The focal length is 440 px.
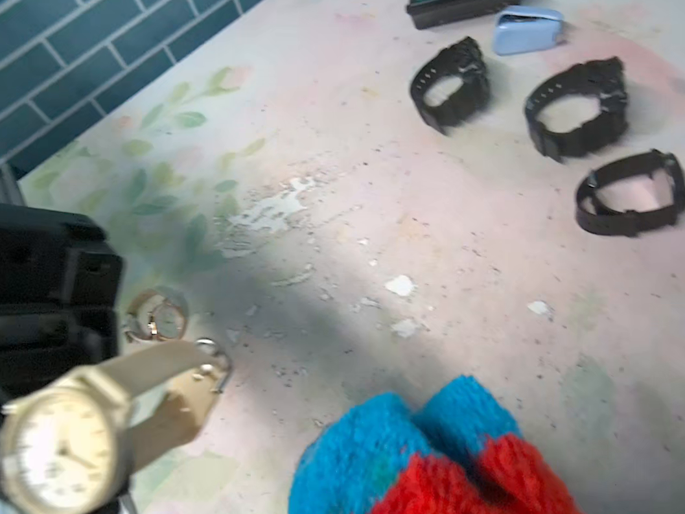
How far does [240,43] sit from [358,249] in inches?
15.17

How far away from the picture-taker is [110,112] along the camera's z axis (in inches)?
25.85

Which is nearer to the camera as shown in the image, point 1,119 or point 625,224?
point 625,224

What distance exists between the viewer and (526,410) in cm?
26.9

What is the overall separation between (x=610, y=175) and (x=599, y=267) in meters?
0.07

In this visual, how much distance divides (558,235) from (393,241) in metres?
0.12

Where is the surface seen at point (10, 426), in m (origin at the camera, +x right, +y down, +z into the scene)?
(-0.087, 0.041, 0.111)

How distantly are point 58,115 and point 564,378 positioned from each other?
0.68m

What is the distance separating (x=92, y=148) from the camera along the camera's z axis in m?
0.57

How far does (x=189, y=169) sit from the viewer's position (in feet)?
1.62

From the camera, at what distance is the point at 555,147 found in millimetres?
351

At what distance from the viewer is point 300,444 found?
294 mm

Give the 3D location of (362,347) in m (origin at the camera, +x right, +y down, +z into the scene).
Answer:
(0.015, 0.065, 0.322)

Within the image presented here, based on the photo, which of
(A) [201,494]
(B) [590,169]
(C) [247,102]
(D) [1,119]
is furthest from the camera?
(D) [1,119]

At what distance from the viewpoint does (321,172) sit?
1.430ft

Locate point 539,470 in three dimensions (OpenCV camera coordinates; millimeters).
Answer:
(34, 35, 72)

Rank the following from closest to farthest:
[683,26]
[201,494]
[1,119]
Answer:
1. [201,494]
2. [683,26]
3. [1,119]

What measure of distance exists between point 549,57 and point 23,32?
23.70 inches

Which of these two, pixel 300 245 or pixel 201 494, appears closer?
pixel 201 494

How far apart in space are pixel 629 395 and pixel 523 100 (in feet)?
0.86

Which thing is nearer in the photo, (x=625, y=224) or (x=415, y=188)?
(x=625, y=224)

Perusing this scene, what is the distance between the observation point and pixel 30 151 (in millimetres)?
619

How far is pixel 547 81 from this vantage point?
15.22 inches
